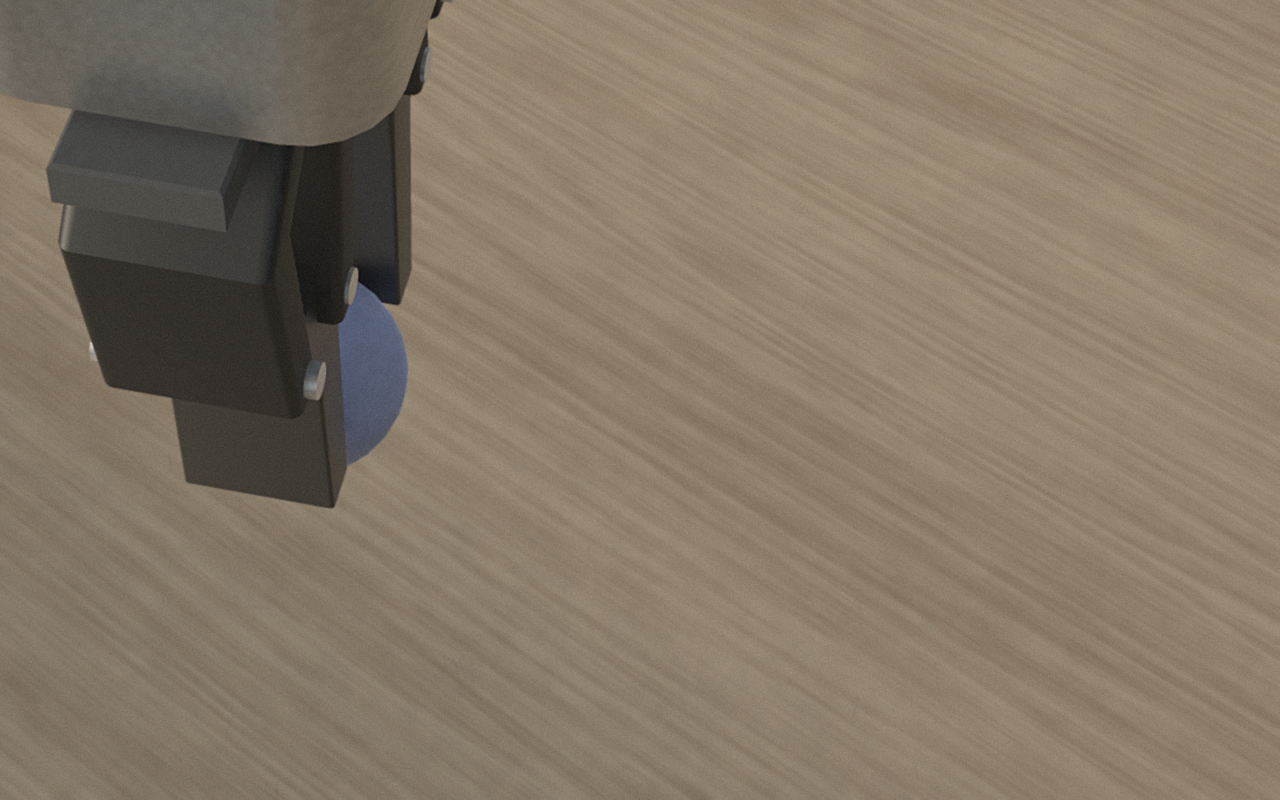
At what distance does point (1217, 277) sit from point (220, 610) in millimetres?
593

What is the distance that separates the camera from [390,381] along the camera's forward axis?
0.394 metres

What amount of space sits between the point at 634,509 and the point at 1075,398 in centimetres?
25.2

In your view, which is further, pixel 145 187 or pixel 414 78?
pixel 414 78

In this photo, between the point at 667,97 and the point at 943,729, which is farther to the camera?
the point at 667,97

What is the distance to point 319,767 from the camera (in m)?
1.405

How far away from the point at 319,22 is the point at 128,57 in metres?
0.021

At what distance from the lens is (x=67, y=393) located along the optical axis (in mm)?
1600

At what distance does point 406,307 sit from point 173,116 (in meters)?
1.352

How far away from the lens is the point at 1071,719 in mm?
1427

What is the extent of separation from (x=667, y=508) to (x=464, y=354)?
0.163 meters

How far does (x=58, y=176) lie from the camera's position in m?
0.303

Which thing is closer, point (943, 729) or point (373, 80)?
point (373, 80)

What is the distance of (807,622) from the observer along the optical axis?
58.05 inches

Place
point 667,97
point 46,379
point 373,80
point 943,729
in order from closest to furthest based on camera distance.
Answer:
point 373,80
point 943,729
point 46,379
point 667,97

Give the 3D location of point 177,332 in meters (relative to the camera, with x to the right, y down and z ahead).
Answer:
(-0.052, -0.008, 0.331)

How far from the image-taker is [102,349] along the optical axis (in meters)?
0.339

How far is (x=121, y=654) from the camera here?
1.459 metres

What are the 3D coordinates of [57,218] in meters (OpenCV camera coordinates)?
(-0.336, -0.105, 1.711)

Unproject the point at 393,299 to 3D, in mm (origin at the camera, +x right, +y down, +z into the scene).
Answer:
(-34, -14, 408)

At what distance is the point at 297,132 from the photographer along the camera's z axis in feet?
0.990

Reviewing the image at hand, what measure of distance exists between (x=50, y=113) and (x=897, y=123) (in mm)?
509

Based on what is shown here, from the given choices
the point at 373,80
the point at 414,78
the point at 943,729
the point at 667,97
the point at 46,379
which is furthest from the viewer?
the point at 667,97
